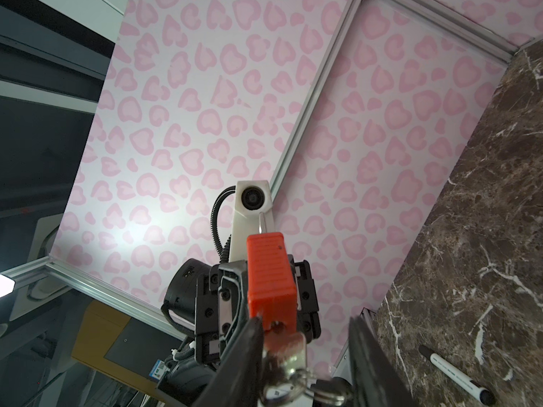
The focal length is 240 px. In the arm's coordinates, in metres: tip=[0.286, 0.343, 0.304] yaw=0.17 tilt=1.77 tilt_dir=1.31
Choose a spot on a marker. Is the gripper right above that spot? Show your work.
Marker: at (478, 392)
Spot straight below the gripper: (302, 331)
Offset right in the image ≈ -0.064 m (measured in the arm's xy plane; from this camera angle, the point appears right of the landing spot)
Offset up in the image ≈ 0.200 m (measured in the arm's xy plane; from this camera angle, the point appears below the landing spot)
Image right, in the arm's axes = (cos(yaw), sin(yaw)) = (cos(0.17), sin(0.17)) = (0.986, 0.169)
Image up, in the arm's axes = (-sin(yaw), cos(yaw)) = (-0.169, 0.986)
Move = offset right × image right + offset up × image up = -0.064 × (0.986, 0.169) + 0.200 × (-0.169, 0.986) = (-0.097, 0.186) m
Goal = tip + move = (0.286, 0.343) + (-0.097, 0.186) = (0.189, 0.529) m
Length of the move = √((-0.097)² + 0.186²) = 0.210 m
Lined up (within 0.02 m)? 0.210 ≥ 0.02, so no
